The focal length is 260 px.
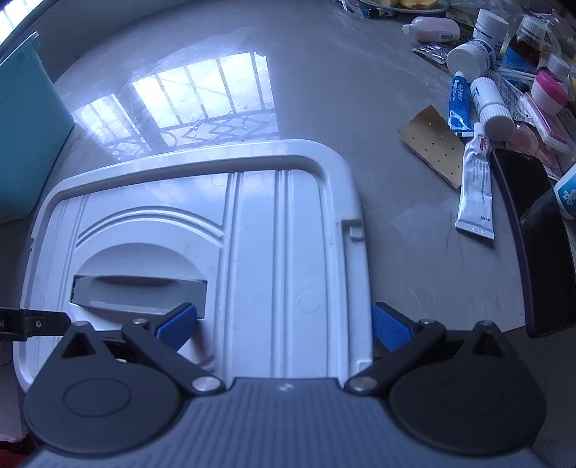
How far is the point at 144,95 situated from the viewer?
0.872 ft

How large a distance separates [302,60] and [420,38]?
17.9cm

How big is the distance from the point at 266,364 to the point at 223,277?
49 millimetres

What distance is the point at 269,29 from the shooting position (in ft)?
1.001

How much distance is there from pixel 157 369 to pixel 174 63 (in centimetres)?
38.9

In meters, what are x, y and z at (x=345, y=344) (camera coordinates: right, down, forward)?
(0.027, 0.047, 0.116)

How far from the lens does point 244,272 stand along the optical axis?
13.5cm

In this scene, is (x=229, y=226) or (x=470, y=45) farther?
(x=470, y=45)

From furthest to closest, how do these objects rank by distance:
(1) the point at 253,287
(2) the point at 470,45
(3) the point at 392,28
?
(3) the point at 392,28, (2) the point at 470,45, (1) the point at 253,287

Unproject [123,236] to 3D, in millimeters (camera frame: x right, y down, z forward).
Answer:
(-108, -4, 154)

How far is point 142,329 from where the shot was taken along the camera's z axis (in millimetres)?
79

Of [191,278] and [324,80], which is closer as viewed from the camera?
[191,278]

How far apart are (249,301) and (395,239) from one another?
0.099 m

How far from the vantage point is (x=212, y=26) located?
0.344m

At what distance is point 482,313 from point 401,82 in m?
0.230

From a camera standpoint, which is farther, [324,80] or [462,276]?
[324,80]

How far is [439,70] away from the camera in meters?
0.235

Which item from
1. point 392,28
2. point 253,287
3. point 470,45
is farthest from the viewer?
point 392,28

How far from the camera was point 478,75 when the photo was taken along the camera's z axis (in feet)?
0.648

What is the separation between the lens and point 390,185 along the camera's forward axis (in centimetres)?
17.9

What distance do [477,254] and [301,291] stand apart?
0.127 metres

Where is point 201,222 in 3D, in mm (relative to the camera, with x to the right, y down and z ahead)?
(-50, -12, 150)

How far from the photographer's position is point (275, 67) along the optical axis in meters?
0.251
